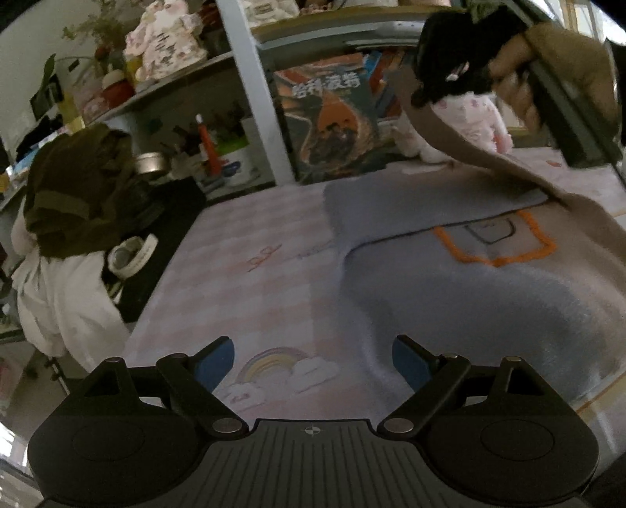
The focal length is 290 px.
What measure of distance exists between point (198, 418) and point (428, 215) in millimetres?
344

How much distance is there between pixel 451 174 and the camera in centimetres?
43.0

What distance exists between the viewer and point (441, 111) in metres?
0.434

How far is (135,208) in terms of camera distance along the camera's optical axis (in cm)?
43.6

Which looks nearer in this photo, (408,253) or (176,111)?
(408,253)

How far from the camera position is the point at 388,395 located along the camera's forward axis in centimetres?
19.2

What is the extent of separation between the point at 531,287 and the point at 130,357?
0.410m

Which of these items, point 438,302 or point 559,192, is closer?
point 438,302

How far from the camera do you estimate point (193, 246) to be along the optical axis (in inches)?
17.85

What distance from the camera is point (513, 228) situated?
0.937 ft

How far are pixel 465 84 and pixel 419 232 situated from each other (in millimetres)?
177

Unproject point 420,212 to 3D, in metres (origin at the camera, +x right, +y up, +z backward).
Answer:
(0.134, 0.072, -0.349)

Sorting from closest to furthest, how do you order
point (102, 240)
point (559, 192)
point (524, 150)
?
point (559, 192)
point (102, 240)
point (524, 150)

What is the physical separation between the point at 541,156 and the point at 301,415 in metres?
0.665

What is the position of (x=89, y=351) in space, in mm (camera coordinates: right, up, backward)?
(-366, -134, -361)

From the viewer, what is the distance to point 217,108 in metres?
0.670

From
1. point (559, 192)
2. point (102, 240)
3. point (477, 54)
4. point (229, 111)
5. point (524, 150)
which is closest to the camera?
point (477, 54)

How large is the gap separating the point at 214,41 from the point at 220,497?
69.9cm

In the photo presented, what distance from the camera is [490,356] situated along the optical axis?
0.179 metres

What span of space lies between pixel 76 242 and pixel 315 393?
0.455m

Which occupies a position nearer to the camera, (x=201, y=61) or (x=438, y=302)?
(x=438, y=302)

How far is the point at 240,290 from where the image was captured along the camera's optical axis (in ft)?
1.084

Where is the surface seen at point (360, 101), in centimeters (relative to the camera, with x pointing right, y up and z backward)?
(8.1, 29.7, -45.0)
